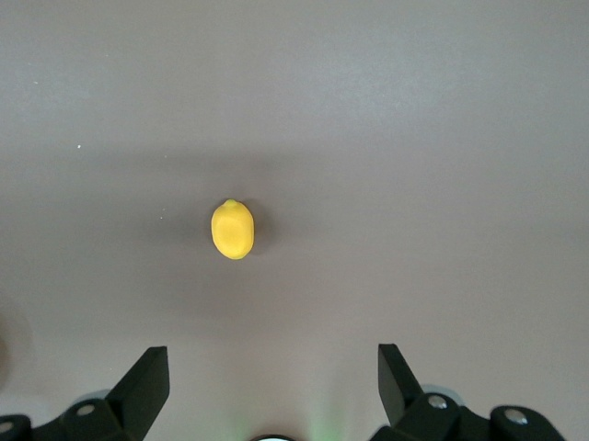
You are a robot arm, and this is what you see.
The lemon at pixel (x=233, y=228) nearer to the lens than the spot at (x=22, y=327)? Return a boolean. true
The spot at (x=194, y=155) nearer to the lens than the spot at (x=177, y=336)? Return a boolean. true
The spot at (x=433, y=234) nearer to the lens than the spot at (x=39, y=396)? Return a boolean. true
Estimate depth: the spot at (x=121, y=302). Its depth is about 60.8 cm.
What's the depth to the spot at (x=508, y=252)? Around 55.5 cm.
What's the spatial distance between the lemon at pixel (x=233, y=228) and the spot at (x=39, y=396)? Looks like 53.8 cm.
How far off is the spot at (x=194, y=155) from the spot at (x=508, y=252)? Just about 50.8 cm.
